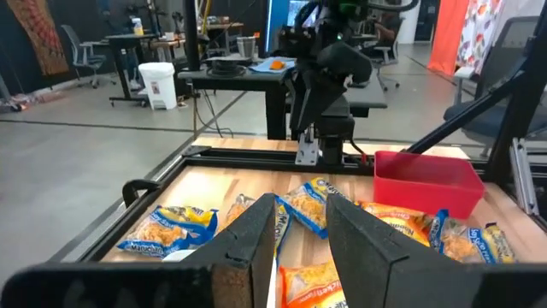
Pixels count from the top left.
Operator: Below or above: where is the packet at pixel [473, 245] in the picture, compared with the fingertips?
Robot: The packet at pixel [473, 245] appears below the fingertips in the picture.
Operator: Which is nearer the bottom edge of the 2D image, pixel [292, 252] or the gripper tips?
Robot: Pixel [292, 252] is nearer the bottom of the 2D image than the gripper tips.
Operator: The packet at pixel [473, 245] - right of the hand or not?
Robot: yes
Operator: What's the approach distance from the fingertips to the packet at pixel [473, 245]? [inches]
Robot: The approach depth from the fingertips to the packet at pixel [473, 245] is about 9.0 in.
